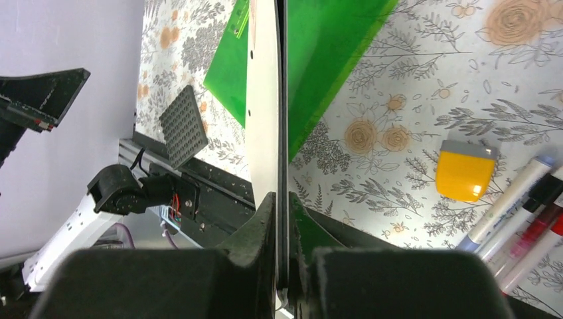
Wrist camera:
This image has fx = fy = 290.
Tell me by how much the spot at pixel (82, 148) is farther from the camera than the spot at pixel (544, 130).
50.7 centimetres
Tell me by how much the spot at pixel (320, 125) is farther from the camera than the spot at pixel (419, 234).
7.3 centimetres
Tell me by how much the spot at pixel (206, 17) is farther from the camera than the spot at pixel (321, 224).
14.1 centimetres
